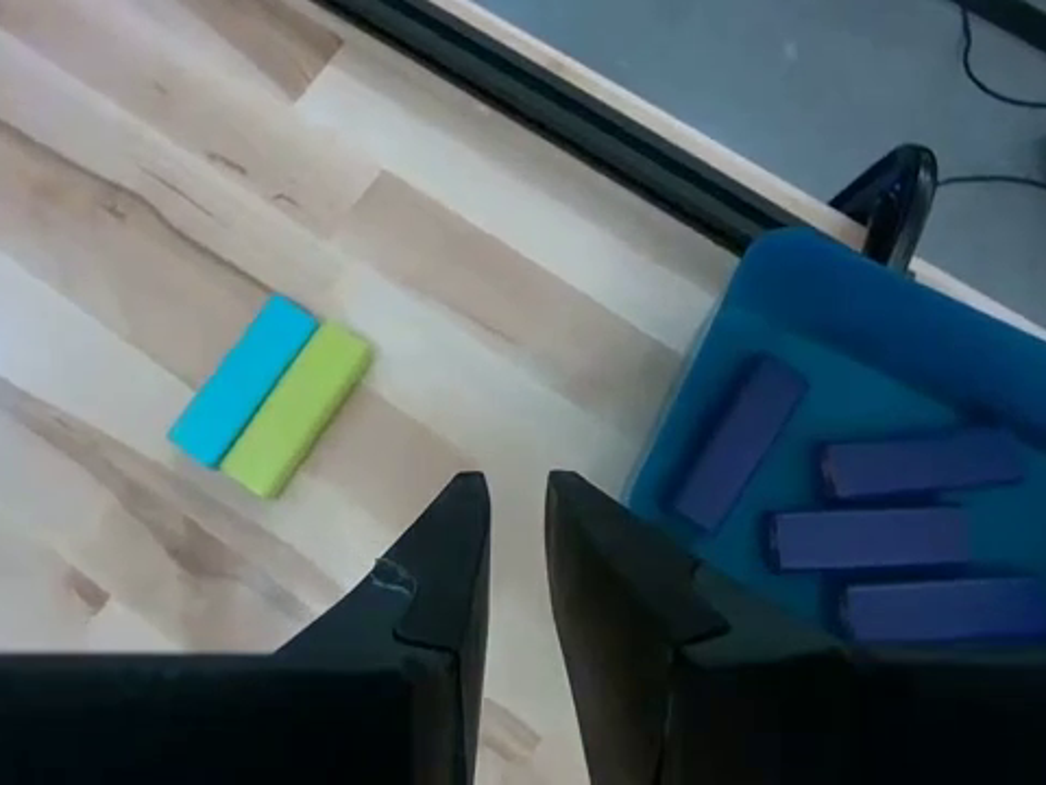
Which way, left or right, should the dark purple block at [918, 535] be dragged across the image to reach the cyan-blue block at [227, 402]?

left

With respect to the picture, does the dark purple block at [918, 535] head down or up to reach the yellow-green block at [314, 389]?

up

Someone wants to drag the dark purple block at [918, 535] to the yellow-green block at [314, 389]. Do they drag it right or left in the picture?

left

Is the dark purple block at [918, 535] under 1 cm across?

No

